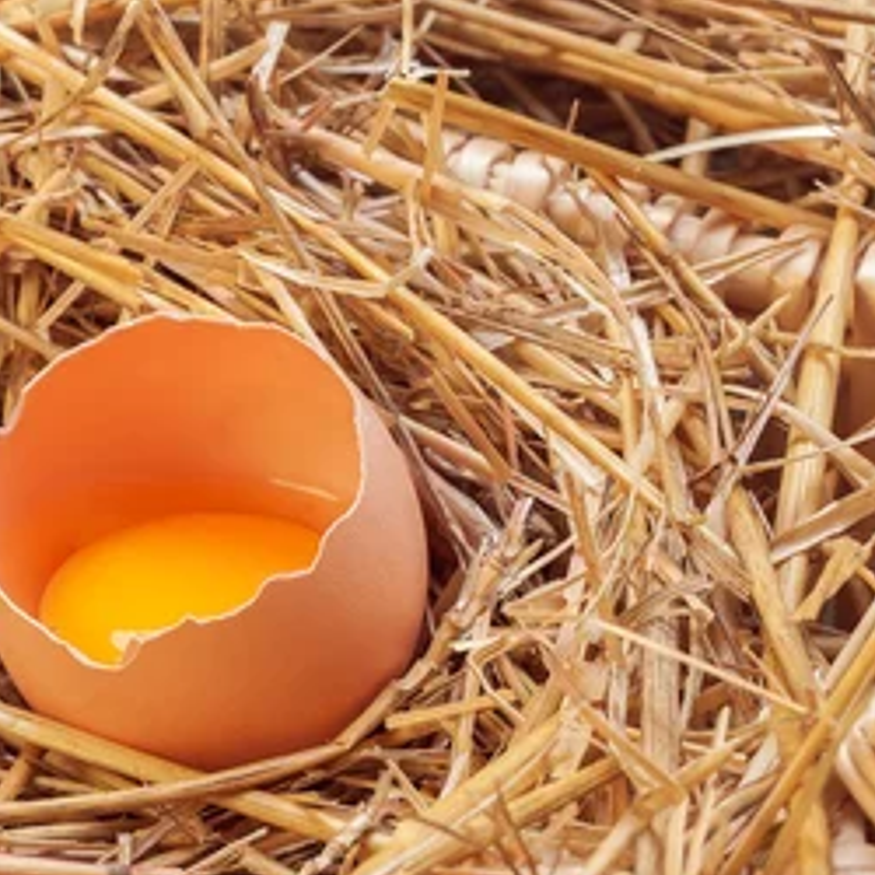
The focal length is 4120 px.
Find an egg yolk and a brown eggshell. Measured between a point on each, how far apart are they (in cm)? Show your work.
Egg yolk: at (169, 575), depth ≈ 39.7 cm
Brown eggshell: at (204, 460), depth ≈ 40.7 cm
Gap in the image plane ≈ 1.2 cm
Depth gap = 40.7 − 39.7 = 1.0 cm
Total distance = √(gap in the image plane² + depth gap²) = √(1.2² + 1.0²) = 1.6 cm
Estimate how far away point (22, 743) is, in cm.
39.0
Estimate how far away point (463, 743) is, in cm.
37.5
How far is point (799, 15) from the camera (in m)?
0.421
